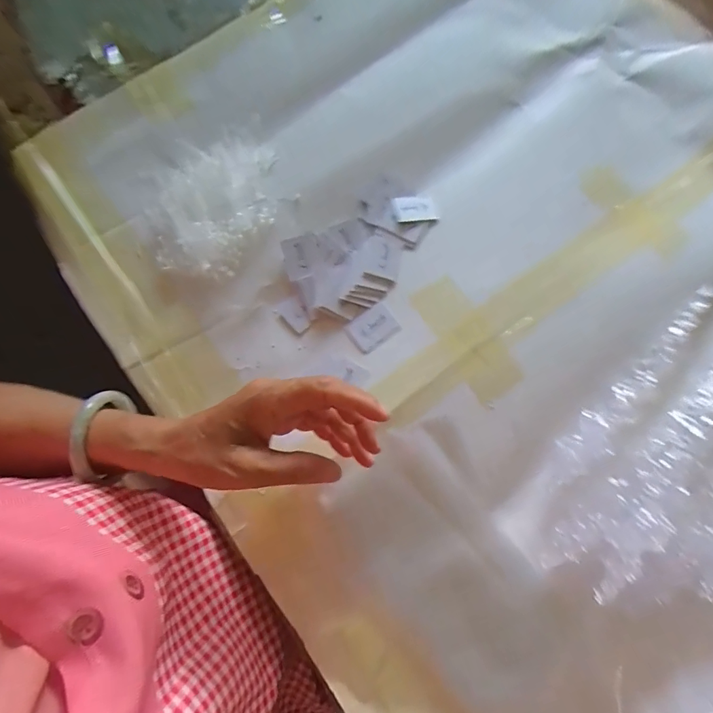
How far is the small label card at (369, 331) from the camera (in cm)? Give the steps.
Opposite edges: (353, 343), (392, 313)
Physical size ≈ 4.3 cm
Size in the image = √((392 - 353)² + (343 - 313)²) = 49 px
Focal length ≈ 440 px
Distance = focal length × physical size / size in the image = 440 × 4.3 / 49 = 38.6 cm
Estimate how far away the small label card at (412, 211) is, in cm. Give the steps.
Opposite edges: (392, 211), (436, 208)
Physical size ≈ 4.2 cm
Size in the image = √((436 - 392)² + (211 - 208)²) = 44 px
Distance = focal length × physical size / size in the image = 440 × 4.2 / 44 = 42.0 cm
